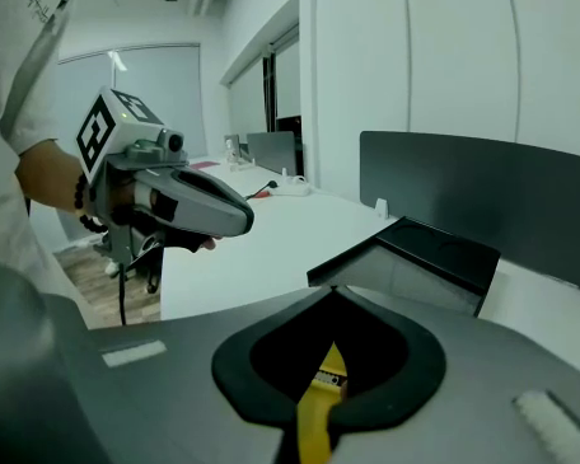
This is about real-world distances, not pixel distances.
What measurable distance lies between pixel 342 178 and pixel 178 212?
0.73m

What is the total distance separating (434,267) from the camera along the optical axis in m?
0.23

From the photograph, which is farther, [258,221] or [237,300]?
[258,221]

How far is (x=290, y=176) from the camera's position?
38.59 inches

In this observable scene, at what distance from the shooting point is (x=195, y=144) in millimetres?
2463

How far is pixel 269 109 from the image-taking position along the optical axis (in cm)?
145.3

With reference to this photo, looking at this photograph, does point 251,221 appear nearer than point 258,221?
Yes

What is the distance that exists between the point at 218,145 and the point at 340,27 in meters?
2.48

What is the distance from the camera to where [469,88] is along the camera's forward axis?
247 millimetres

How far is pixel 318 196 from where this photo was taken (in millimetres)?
737

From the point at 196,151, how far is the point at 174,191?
287.4cm

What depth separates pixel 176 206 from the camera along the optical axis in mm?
148

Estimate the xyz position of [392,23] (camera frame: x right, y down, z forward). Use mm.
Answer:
(279, -627, 312)

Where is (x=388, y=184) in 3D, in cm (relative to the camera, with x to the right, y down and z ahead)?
(26.6, -12.3, 46.3)

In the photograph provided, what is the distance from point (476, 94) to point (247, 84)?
2098 millimetres

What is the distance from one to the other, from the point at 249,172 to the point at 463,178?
1202 millimetres

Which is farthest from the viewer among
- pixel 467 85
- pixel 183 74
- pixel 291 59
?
pixel 183 74

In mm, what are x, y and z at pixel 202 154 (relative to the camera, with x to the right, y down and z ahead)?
(-1277, -1044, 2562)

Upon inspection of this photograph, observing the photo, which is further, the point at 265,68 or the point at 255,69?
the point at 255,69

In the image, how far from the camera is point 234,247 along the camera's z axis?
490mm

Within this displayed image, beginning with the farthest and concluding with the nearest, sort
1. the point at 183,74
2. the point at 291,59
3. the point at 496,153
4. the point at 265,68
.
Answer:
1. the point at 183,74
2. the point at 265,68
3. the point at 291,59
4. the point at 496,153

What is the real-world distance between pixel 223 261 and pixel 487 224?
0.58 meters

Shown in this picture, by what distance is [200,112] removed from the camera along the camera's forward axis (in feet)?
7.54
